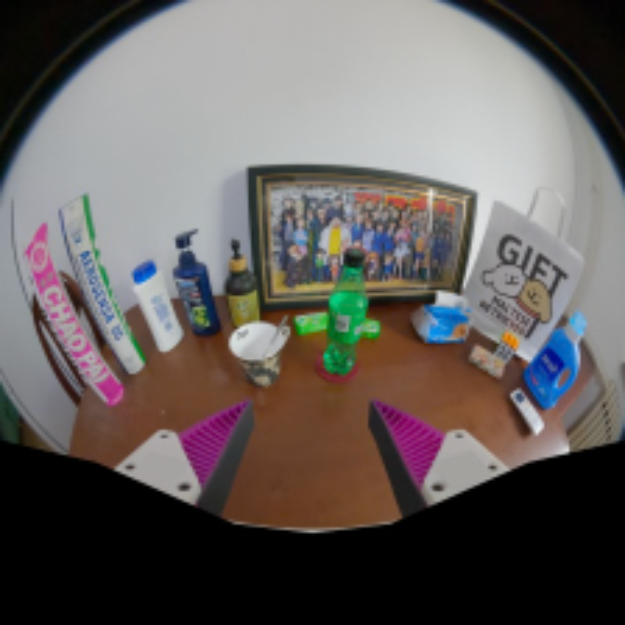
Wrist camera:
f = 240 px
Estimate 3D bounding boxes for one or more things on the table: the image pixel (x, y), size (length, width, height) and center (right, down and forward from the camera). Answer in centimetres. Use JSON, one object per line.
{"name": "patterned paper cup", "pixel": [258, 347], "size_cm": [9.9, 9.5, 9.4], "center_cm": [-9.3, 8.1, 44.5]}

